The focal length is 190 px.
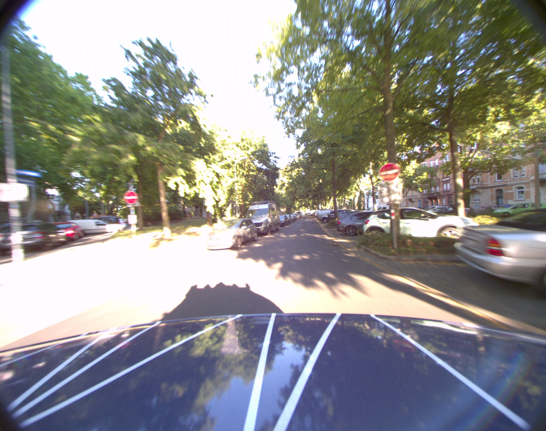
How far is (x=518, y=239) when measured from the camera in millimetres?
3175

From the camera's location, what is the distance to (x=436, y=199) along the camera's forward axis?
51380 millimetres

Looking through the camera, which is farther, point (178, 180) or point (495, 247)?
point (178, 180)

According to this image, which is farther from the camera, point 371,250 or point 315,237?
point 315,237

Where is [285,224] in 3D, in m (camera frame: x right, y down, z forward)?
(1.44, 0.91, 23.84)

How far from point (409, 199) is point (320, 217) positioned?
172ft

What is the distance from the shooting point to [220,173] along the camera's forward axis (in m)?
15.0

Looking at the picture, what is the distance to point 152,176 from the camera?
13050 mm

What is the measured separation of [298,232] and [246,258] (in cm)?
967

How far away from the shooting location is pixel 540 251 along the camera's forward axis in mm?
2828

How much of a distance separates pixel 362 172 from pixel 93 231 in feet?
92.1

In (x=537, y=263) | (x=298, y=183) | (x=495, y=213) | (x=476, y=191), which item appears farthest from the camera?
(x=476, y=191)

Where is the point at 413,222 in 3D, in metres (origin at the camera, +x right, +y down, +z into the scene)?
(6.66, 0.21, 9.19)

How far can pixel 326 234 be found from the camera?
14.5 metres

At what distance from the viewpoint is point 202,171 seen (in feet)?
41.1

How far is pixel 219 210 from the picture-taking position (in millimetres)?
23924

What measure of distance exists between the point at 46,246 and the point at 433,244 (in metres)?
17.2

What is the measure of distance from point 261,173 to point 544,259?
20.2 meters

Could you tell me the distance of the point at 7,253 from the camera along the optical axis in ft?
30.6

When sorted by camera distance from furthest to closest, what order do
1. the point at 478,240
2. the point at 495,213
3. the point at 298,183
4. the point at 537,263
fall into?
the point at 298,183 → the point at 495,213 → the point at 478,240 → the point at 537,263

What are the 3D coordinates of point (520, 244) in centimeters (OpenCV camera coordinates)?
(383, 41, 298)

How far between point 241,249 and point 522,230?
8880mm

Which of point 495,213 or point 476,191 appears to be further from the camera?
point 476,191
